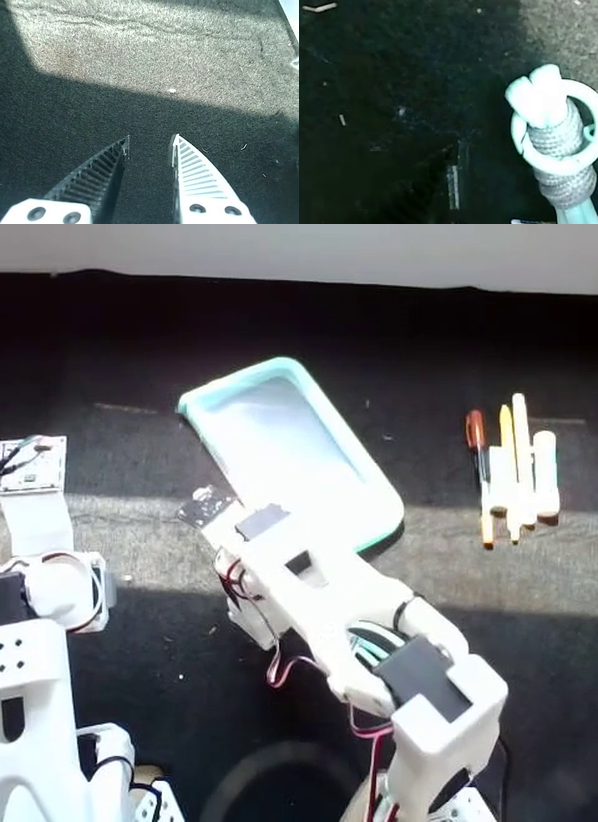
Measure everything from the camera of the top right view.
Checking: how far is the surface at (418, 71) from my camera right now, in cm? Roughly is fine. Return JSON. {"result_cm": 11}
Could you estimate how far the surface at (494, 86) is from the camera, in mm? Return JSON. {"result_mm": 111}
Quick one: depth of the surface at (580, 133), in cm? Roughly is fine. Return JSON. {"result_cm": 11}
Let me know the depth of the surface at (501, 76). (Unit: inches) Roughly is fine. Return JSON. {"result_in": 4}
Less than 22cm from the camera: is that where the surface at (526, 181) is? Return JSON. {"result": true}
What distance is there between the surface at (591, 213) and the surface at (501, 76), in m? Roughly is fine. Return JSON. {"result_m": 0.05}
